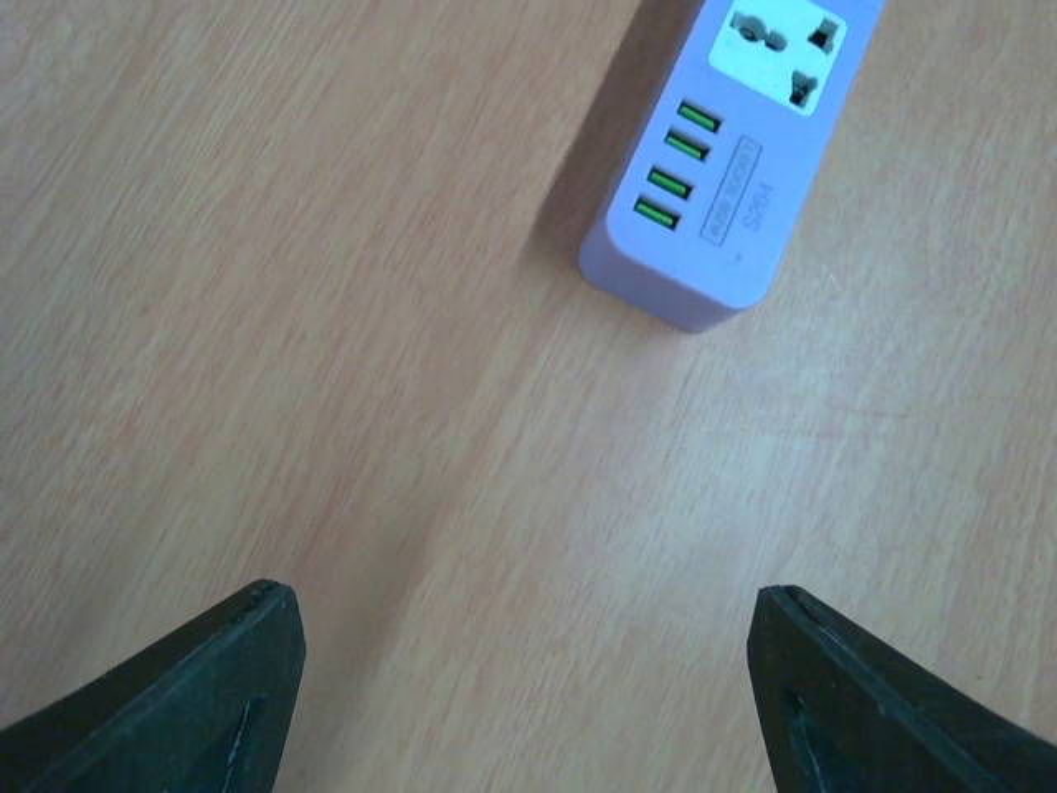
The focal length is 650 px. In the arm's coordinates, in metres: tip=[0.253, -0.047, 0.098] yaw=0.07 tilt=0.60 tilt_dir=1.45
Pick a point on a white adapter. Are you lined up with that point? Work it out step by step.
White adapter: at (687, 238)
Going straight down, the gripper lands at: (488, 550)
Gap right in the image ≈ 0.050 m
Gap up in the image ≈ 0.084 m
Image right, in the arm's axes = (cos(yaw), sin(yaw)) = (cos(0.07), sin(0.07)) = (0.998, 0.070)
Image up, in the arm's axes = (-sin(yaw), cos(yaw)) = (-0.070, 0.998)
Move = gap right × image right + gap up × image up = 0.050 × (0.998, 0.070) + 0.084 × (-0.070, 0.998) = (0.044, 0.087) m
Goal = tip + move = (0.253, -0.047) + (0.044, 0.087) = (0.297, 0.040) m
Distance to move = √(0.044² + 0.087²) = 0.097 m
Lined up (within 0.02 m)? 0.097 ≥ 0.02, so no
